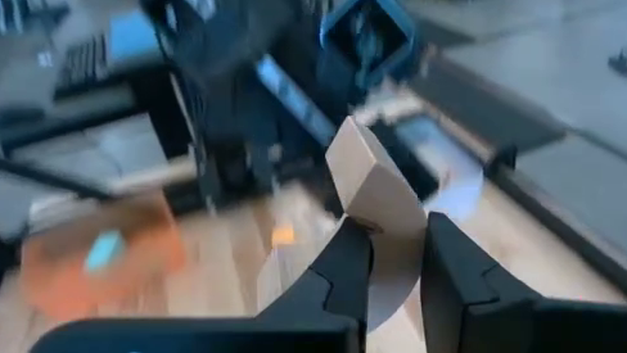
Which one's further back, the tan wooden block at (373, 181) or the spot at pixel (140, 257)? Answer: the spot at pixel (140, 257)
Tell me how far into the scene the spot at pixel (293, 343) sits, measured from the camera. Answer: 37 mm
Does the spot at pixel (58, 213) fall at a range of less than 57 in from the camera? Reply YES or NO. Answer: YES
